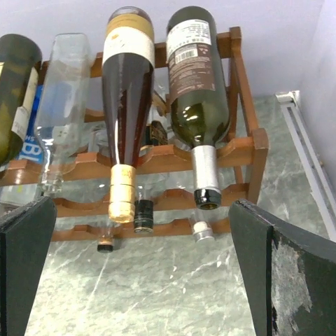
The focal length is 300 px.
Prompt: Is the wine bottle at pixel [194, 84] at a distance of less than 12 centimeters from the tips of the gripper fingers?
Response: no

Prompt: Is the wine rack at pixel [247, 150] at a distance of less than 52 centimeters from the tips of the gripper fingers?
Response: yes

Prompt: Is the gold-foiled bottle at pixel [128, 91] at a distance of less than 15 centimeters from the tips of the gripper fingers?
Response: no

